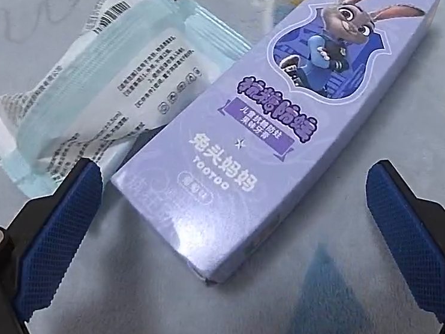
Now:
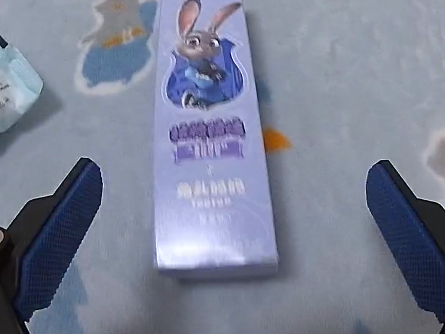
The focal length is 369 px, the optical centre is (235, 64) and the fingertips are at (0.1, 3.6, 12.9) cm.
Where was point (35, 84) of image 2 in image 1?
[233, 47]
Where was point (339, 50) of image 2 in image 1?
out of view
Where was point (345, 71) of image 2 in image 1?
out of view
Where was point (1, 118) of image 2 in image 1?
[188, 98]
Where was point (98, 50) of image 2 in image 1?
[285, 8]
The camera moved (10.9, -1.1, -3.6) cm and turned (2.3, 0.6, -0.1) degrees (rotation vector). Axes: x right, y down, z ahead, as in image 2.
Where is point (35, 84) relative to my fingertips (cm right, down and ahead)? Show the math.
In image 1: (233, 47)
Lens distortion: too large to triangulate
Depth ≈ 18.4 cm
Right of the camera ≈ -11.2 cm
Down from the camera ≈ 1.1 cm
Offset = (right, down, depth) − fingertips = (-11.2, 1.1, 18.4) − (0.1, 3.6, 12.9) = (-11.3, -2.5, 5.5) cm
Between the fingers? no
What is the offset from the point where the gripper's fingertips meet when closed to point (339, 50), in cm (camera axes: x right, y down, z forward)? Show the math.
In image 1: out of view, so can't triangulate
Depth ≈ 20.2 cm
Right of the camera = (x − centre x) × depth / focal length = (339 − 235) × 20.2 / 369 = 5.7 cm
Down from the camera = (y − centre y) × depth / focal length = (50 − 64) × 20.2 / 369 = -0.8 cm
Offset = (right, down, depth) − fingertips = (5.7, -0.8, 20.2) − (0.1, 3.6, 12.9) = (5.6, -4.4, 7.3) cm
Between the fingers? no
